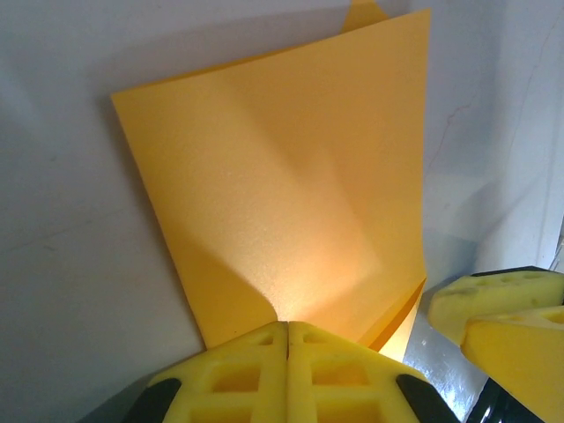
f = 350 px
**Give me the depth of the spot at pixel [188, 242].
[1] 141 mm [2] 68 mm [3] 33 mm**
2

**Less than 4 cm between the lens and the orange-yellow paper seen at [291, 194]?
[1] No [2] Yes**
1

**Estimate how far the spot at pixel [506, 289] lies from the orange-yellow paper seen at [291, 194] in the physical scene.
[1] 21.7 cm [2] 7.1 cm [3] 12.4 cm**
3

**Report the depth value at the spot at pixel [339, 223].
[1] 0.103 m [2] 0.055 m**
1

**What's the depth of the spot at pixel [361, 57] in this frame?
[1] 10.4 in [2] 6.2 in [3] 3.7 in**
3

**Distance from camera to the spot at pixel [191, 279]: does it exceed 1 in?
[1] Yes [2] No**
1

